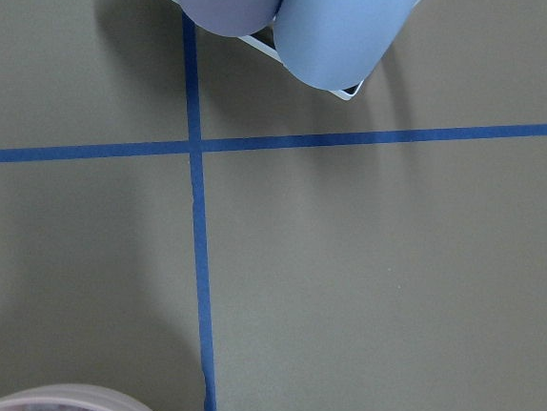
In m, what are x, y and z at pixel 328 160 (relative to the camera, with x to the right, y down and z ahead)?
(0.046, -0.037, 0.366)

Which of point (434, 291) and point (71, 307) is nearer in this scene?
point (71, 307)

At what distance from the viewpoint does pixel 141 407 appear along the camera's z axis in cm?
29.4

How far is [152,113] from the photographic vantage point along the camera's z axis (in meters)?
0.352

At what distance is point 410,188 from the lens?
0.373m

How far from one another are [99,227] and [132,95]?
10.8 cm

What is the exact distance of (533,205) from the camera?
1.256ft

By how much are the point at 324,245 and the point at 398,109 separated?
13.1 centimetres

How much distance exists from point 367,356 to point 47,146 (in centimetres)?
30.9

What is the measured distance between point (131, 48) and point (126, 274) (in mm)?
180

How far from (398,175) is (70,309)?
0.940 feet

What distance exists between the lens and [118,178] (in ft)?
1.149

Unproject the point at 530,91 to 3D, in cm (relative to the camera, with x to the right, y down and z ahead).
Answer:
(22.4, -10.0, 38.3)

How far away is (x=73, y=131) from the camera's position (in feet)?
1.138

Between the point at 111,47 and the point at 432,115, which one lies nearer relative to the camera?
the point at 111,47

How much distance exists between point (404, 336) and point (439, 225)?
0.322 feet

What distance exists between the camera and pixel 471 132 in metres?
0.377

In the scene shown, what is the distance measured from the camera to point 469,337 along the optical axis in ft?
1.238

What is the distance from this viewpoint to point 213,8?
0.273 m

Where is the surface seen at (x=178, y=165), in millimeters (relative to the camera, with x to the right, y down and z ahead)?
(-76, -32, 355)

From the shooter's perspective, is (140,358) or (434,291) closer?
(140,358)
